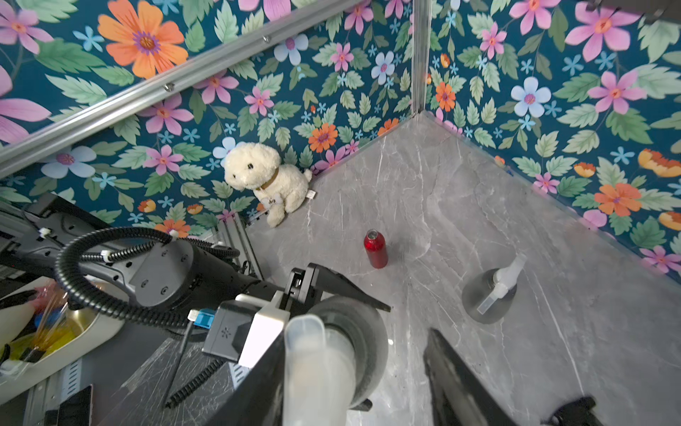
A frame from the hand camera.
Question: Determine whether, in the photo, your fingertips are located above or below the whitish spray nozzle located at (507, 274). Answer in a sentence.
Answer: The fingertips appear below the whitish spray nozzle located at (507, 274) in the photo.

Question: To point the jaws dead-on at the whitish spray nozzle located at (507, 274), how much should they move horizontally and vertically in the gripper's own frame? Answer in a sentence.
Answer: Move the gripper 232 millimetres to the right and 157 millimetres down.

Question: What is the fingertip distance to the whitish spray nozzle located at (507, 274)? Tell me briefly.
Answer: Close to 357 millimetres.

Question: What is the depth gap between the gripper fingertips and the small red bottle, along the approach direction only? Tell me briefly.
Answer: About 362 millimetres.

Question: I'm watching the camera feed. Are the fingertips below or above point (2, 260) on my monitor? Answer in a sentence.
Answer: The fingertips appear below point (2, 260) in the picture.

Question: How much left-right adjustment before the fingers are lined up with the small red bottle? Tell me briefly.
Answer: For the small red bottle: 46 millimetres to the right.

